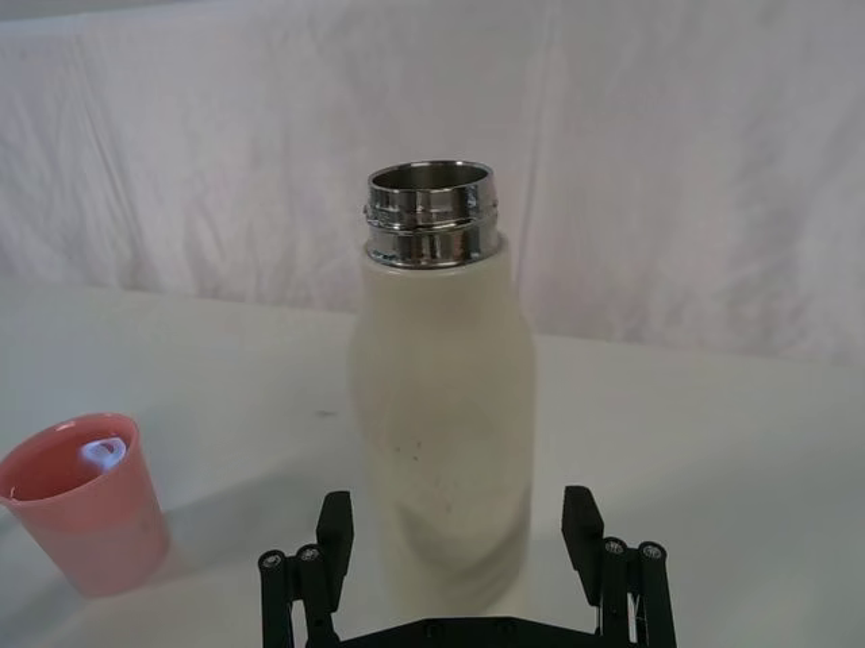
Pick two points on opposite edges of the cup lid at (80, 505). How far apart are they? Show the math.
Actual size ≈ 9.9 cm
Opposite edges: (57, 424), (107, 596)
Apparent size = √((107 - 57)² + (596 - 424)²) = 179 px
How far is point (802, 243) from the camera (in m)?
0.47
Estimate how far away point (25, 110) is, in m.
0.66
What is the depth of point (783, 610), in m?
0.26
